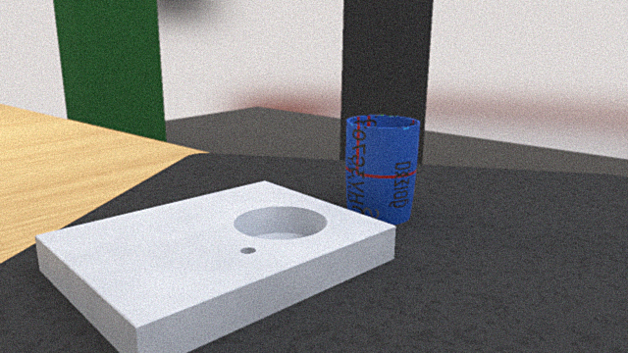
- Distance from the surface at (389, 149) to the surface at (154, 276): 157 millimetres
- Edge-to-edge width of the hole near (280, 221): 50 millimetres
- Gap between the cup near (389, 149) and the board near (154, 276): 25 millimetres
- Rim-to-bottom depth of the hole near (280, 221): 17 millimetres
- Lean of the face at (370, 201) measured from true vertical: 4°
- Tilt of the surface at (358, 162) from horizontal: 89°
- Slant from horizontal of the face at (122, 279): 0°
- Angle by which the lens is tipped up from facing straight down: 74°
